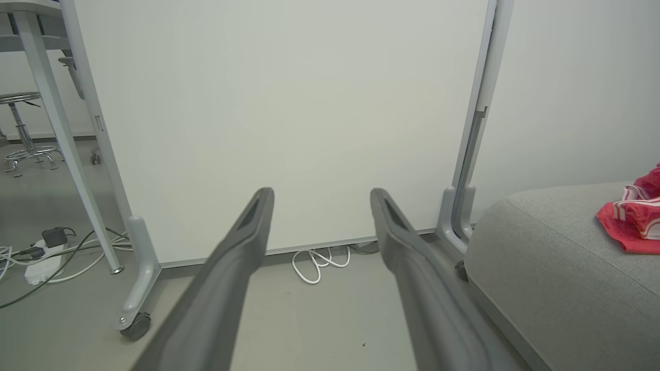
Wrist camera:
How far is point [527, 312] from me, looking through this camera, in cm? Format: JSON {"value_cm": 46.9}
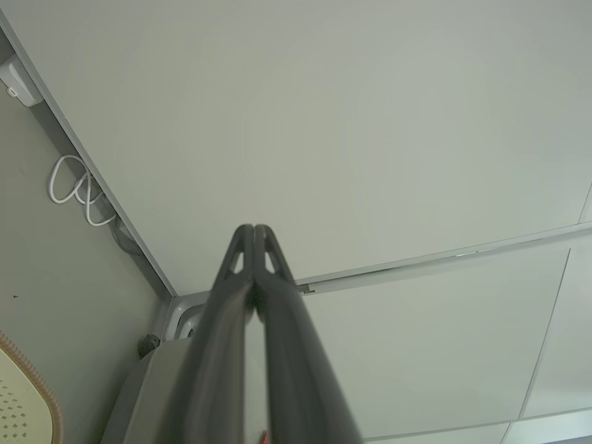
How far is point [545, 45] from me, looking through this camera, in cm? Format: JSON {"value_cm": 59.9}
